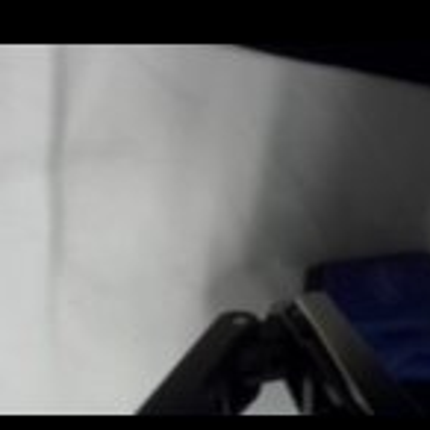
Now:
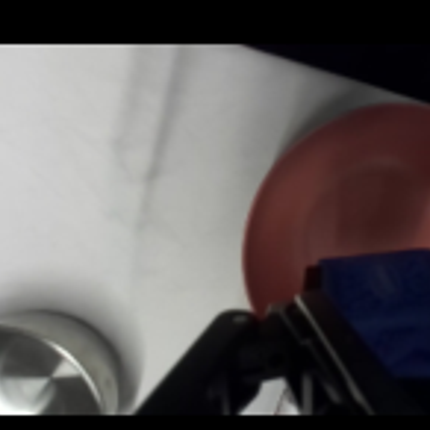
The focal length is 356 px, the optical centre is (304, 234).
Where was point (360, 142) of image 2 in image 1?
out of view
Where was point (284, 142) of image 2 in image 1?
out of view
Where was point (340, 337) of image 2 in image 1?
on the gripper
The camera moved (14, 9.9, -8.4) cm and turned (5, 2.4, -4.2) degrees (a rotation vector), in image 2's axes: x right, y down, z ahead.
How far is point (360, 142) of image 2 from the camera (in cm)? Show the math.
Same point in image 1: out of view, so can't triangulate
Estimated depth: about 23.4 cm
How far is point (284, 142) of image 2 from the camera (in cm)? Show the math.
Same point in image 1: out of view, so can't triangulate
Estimated depth: about 25.3 cm
